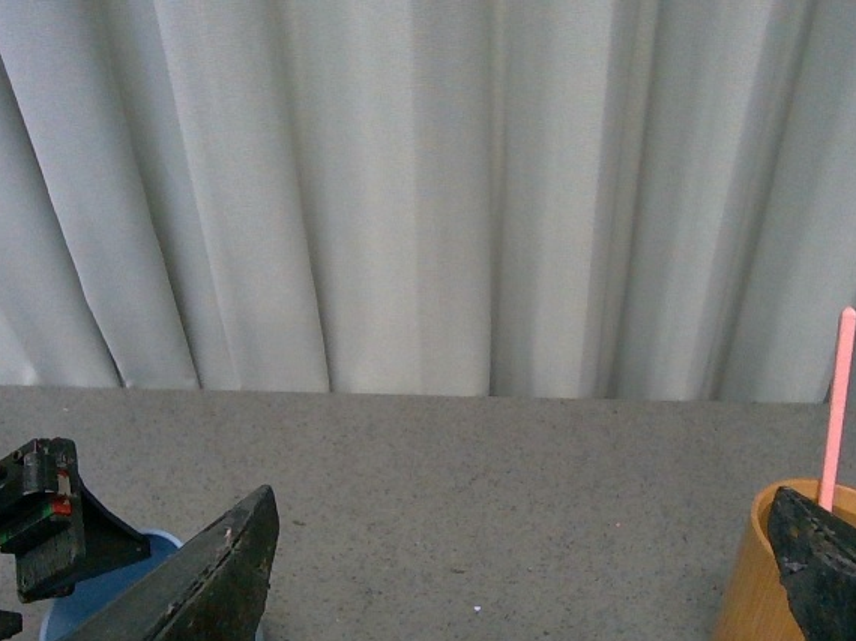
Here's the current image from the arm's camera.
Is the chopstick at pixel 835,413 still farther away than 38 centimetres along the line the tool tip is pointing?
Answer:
no
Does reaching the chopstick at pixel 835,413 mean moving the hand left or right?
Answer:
right
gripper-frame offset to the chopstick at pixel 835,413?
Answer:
18.9 centimetres right, then 10.9 centimetres down, then 18.6 centimetres forward
